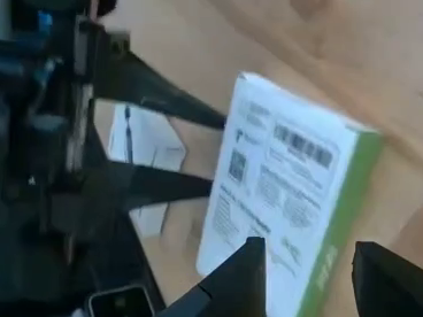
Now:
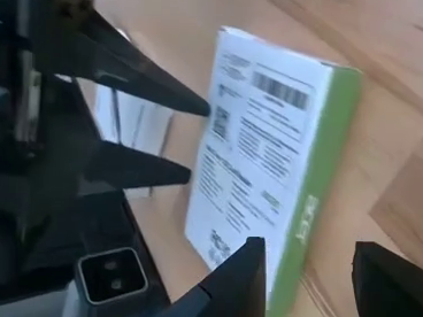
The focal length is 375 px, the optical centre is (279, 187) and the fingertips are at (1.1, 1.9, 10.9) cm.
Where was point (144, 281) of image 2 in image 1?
[151, 315]
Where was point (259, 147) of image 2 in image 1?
[279, 196]
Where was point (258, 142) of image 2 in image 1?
[278, 191]
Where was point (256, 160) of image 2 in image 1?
[276, 207]
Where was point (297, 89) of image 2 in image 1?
[321, 147]
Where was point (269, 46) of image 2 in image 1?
[291, 100]
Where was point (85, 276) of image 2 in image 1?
[95, 313]
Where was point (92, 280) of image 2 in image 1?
out of view
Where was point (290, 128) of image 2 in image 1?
[312, 182]
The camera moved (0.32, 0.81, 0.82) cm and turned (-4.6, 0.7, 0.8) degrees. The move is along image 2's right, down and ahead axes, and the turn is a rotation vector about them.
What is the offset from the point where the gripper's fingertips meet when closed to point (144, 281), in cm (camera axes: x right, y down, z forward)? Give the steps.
Match in image 1: (151, 315)
Lens distortion: small
Without the rotation = (151, 315) rotated by (4.6, -0.7, -0.8) degrees = (151, 284)
Parallax in x = 151 − 144 = 7 px, too small to triangulate
Estimated depth ≈ 28.4 cm
Right of the camera = (x − centre x) × depth ÷ focal length = (144 − 279) × 28.4 ÷ 375 = -10.2 cm
Down from the camera = (y − centre y) × depth ÷ focal length = (281 − 187) × 28.4 ÷ 375 = 7.1 cm
Offset = (right, down, depth) − fingertips = (-10.2, 7.1, 28.4) − (1.1, 1.9, 10.9) = (-11.3, 5.2, 17.5) cm
Would the fingertips close on that exact spot? no
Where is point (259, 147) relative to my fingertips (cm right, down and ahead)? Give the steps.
Match in image 1: (279, 196)
Lens distortion: small
Without the rotation = (279, 196) rotated by (4.6, -0.7, -0.8) degrees = (274, 166)
Parallax in y = 166 − 147 = 19 px
Pixels from centre = 166 − 187 = -21 px
Depth = (focal length × move down − pixels from centre × move ahead) ÷ parallax = (375 × 0.81 − (-21) × 0.82) ÷ 19 = (303.75 − (-17.22)) ÷ 19 = 320.97 ÷ 19 = 16.9 cm
Right of the camera = (x − centre x) × depth ÷ focal length = (259 − 279) × 16.9 ÷ 375 = -0.9 cm
Down from the camera = (y − centre y) × depth ÷ focal length = (147 − 187) × 16.9 ÷ 375 = -1.8 cm
Offset = (right, down, depth) − fingertips = (-0.9, -1.8, 16.9) − (1.1, 1.9, 10.9) = (-2.0, -3.7, 6.0) cm
Would the fingertips close on that exact spot? no
